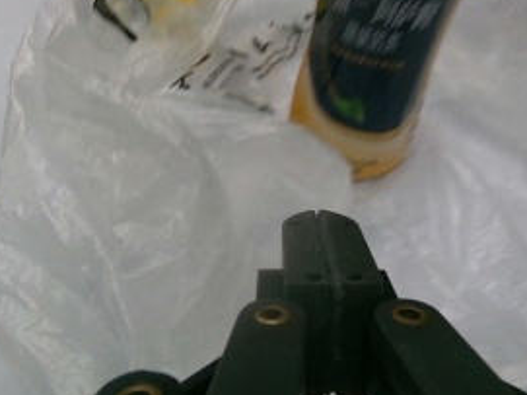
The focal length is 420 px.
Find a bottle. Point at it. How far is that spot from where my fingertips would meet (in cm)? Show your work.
Where the fingertips would meet: pixel (312, 248), depth: about 11.4 cm
Bottle: pixel (374, 74), depth: about 16.1 cm
Forward = object depth - fingertip depth = 16.1 - 11.4 = 4.7 cm
Right of the fingertips: about 2.8 cm
Down from the fingertips: about -6.3 cm
Total distance = sqrt(forward^2 + right^2 + down^2) = sqrt(4.7^2 + 2.8^2 + (-6.3)^2) = 8.3 cm
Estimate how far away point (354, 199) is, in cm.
20.5
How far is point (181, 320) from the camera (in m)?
0.126
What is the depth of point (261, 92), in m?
0.240
